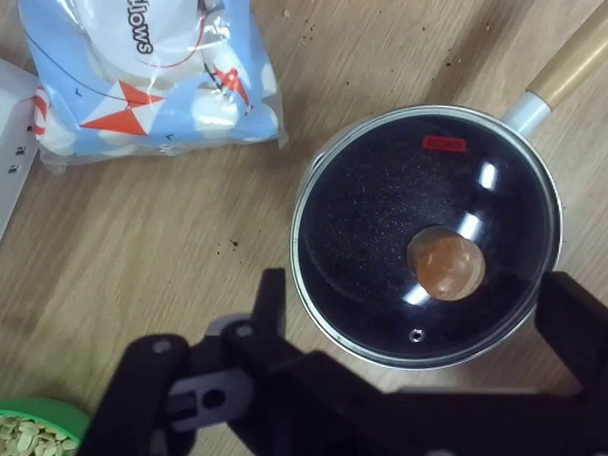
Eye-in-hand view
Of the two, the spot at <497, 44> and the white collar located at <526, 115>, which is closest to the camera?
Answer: the white collar located at <526, 115>
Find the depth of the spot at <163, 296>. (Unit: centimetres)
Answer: 37.3 centimetres
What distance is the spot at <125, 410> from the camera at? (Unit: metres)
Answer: 0.089 metres
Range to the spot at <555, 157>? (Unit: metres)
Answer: 0.358 metres
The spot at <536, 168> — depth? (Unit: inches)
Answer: 10.3 inches
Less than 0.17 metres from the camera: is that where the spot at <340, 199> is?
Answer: no
